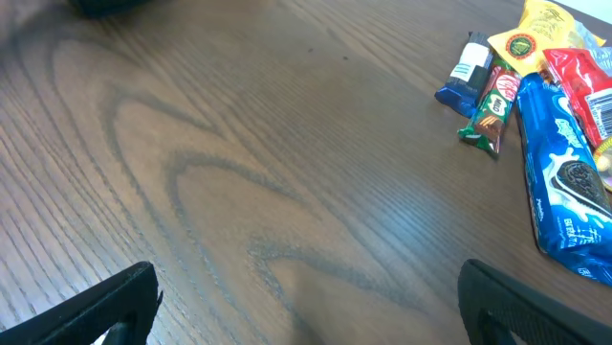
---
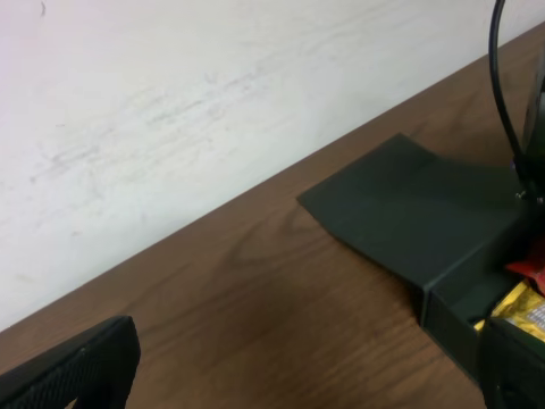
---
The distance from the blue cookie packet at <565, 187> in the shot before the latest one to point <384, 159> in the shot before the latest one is 125 millimetres.
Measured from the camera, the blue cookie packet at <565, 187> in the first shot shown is 212 millimetres away.
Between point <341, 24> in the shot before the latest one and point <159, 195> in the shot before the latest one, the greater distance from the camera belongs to point <341, 24> in the shot before the latest one.
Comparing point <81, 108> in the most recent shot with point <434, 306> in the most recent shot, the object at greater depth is point <81, 108> in the most recent shot.
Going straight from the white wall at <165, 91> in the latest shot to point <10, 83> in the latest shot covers 149 millimetres.
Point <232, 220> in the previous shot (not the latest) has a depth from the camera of 216 millimetres.
